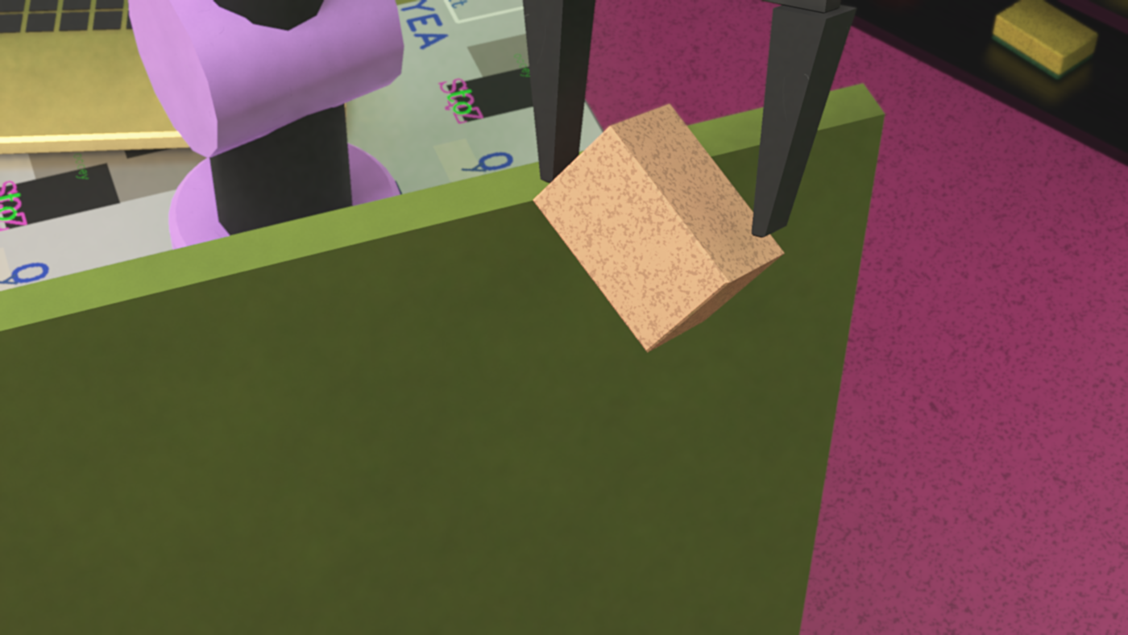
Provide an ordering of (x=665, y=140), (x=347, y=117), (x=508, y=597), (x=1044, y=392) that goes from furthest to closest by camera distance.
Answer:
(x=1044, y=392)
(x=347, y=117)
(x=508, y=597)
(x=665, y=140)

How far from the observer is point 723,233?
723mm

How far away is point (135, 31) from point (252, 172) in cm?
8.7

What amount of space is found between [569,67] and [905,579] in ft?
4.192

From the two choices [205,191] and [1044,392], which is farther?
[1044,392]

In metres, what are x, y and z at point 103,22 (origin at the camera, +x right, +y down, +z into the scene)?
(-0.265, -0.170, 1.231)

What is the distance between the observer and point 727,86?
7.881 feet

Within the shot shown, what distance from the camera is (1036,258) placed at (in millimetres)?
2222

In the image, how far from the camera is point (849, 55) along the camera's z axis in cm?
244.3

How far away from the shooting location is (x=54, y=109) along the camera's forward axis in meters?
1.180

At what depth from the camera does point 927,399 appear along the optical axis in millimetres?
2086

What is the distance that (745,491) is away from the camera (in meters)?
1.010

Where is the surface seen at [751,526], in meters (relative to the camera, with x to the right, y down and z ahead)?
(0.090, 0.101, 1.033)

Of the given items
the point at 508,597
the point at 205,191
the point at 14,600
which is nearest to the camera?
the point at 14,600

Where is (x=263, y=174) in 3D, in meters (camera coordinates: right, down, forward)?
(-0.145, -0.069, 1.036)

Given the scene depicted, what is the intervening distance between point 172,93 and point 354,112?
200 millimetres

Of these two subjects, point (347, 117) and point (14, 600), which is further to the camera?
point (347, 117)

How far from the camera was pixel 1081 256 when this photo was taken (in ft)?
7.298

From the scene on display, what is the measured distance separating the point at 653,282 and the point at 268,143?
35.2 cm

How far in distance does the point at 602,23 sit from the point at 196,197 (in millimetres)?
1422

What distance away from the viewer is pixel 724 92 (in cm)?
239.5

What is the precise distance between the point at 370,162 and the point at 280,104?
137mm

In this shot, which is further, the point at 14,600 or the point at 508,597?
the point at 508,597
